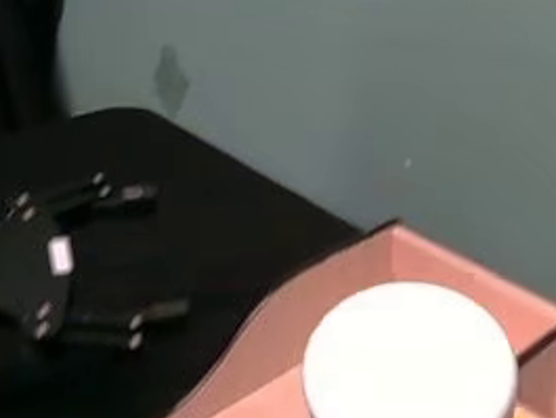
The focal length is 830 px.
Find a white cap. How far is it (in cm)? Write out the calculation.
Location: (408, 364)
Endpoints: (309, 406), (512, 406)
Apparent span = 512 - 309 = 203 px
Physical span: about 3.0 cm
Distance = focal length * physical span / apparent span = 830 * 3.0 / 203 = 12.3 cm
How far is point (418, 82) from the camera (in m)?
0.595
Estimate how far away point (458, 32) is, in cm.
55.1
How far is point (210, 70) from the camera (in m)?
0.792
